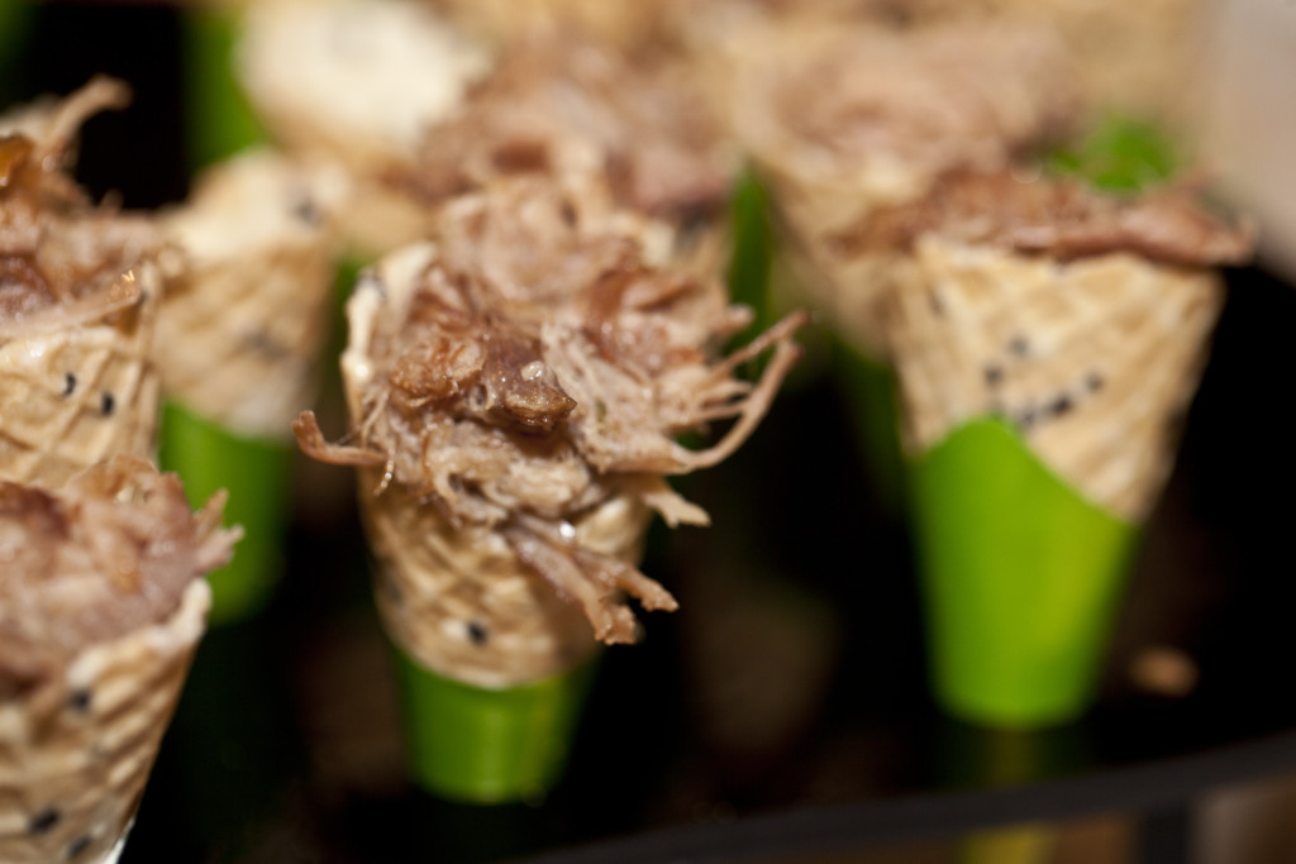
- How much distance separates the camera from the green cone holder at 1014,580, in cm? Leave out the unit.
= 29
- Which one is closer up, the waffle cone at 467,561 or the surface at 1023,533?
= waffle cone at 467,561
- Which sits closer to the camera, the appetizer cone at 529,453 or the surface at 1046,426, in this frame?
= appetizer cone at 529,453
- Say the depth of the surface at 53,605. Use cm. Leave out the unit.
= 20
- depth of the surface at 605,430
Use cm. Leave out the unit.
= 23
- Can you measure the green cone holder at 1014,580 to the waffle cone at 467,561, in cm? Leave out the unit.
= 10
